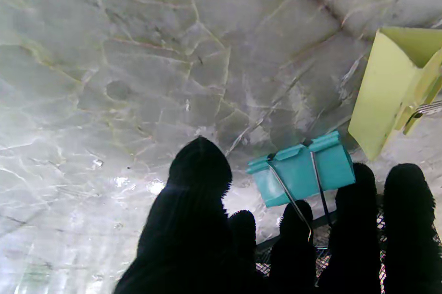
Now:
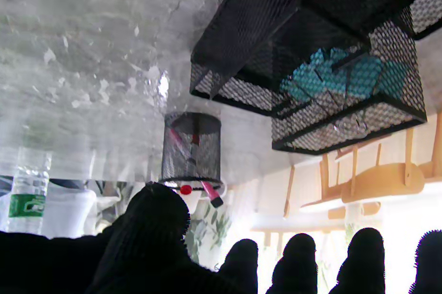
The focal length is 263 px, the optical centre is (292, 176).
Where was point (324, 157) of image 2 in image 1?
hidden
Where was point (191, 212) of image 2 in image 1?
out of view
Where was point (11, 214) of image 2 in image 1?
out of view
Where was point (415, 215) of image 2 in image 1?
out of view
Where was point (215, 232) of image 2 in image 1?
out of view
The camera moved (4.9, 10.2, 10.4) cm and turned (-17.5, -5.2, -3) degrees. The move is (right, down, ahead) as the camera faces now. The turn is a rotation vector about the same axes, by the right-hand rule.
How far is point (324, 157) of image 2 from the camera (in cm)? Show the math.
Same point in image 1: hidden, so can't triangulate
Depth ≈ 61.6 cm
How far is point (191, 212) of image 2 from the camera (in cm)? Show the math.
Same point in image 1: out of view, so can't triangulate
Depth ≈ 110.0 cm
